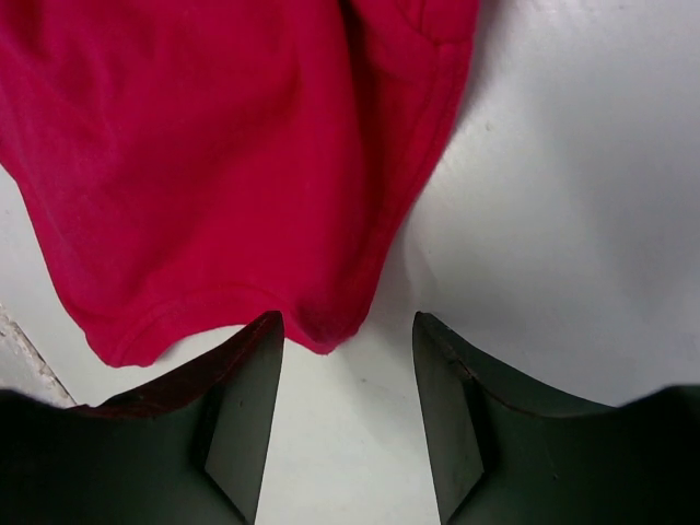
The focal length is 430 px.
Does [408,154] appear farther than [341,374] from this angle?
No

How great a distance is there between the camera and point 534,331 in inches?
5.27

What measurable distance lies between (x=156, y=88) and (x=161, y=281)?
3.68 inches

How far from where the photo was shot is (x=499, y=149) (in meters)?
0.117

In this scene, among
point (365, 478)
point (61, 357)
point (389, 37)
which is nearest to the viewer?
point (389, 37)

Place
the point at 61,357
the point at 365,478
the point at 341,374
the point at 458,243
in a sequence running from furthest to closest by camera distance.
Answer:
1. the point at 61,357
2. the point at 365,478
3. the point at 341,374
4. the point at 458,243

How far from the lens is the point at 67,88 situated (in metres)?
0.164

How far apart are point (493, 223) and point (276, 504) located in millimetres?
222

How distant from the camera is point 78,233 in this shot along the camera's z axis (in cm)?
19.7

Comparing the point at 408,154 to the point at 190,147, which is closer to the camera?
the point at 408,154

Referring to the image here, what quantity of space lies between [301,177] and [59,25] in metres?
0.107

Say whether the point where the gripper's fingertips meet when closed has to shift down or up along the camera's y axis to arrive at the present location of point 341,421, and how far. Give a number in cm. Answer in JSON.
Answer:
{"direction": "down", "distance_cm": 5.3}

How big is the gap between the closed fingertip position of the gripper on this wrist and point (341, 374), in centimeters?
4.4

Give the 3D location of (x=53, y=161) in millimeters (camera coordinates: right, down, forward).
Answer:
(-127, -43, 184)

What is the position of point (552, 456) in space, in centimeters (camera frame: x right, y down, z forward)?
(2.4, 2.2, 4.9)

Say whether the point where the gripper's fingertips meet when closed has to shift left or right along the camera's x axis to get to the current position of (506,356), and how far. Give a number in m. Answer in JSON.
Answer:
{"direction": "right", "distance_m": 0.053}

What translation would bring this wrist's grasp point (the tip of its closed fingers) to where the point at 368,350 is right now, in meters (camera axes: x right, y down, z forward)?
(0.009, 0.015, 0.021)

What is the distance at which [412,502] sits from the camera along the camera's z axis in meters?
0.196

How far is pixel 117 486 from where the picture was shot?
0.171 ft

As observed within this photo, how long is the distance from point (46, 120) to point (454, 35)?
16.9 centimetres

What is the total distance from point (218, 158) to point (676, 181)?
0.449 ft

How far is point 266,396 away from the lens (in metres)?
0.122

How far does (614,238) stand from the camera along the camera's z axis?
0.112 m

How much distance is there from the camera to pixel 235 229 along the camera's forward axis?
0.170 m

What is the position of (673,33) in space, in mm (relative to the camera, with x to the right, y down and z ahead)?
(70, -49, 91)

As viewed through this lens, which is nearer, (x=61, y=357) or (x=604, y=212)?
(x=604, y=212)

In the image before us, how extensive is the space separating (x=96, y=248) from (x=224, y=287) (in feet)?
0.215
